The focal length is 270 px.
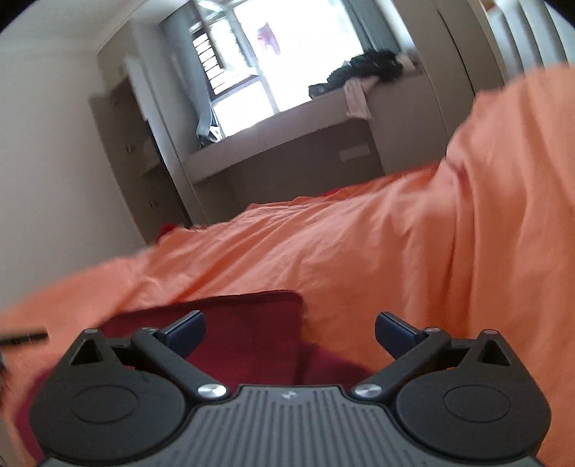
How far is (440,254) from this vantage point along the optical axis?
0.744ft

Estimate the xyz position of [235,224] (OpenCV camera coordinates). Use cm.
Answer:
(-15.1, -7.4, 71.0)

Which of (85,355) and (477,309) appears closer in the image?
(85,355)

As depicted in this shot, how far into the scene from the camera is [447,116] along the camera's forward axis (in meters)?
1.30

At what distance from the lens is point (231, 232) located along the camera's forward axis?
2.124 feet

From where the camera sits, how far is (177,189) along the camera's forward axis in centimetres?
180.0

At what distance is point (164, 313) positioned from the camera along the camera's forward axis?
0.32 metres

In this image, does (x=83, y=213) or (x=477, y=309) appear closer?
(x=477, y=309)

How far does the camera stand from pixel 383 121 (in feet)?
4.74

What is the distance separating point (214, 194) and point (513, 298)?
226.9cm

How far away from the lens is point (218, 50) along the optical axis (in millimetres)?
1534

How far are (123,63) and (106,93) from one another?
0.34m

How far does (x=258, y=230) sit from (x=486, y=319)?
20.54 inches

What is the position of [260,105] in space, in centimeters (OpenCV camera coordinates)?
(-28.3, -136.5, 221.7)

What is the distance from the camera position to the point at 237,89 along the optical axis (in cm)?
212.6

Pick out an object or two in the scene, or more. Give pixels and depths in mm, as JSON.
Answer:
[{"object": "orange sheet", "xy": [395, 259], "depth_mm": 250}]

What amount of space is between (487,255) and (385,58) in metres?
1.72

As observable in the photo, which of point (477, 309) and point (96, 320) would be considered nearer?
point (477, 309)
